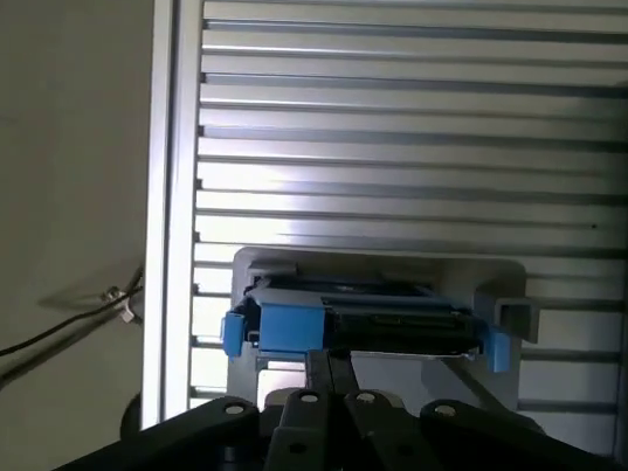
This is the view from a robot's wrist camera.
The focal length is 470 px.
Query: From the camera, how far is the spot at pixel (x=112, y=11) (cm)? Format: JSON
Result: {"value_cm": 111.4}
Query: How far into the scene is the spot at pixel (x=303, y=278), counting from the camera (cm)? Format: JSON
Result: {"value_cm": 32.1}
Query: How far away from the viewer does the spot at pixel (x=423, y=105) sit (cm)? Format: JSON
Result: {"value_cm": 34.5}
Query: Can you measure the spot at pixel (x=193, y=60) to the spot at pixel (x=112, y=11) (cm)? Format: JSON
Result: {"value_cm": 97.8}
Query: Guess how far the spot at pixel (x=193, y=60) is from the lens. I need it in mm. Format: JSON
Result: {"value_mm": 338}
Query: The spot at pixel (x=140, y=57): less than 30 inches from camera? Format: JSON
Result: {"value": false}
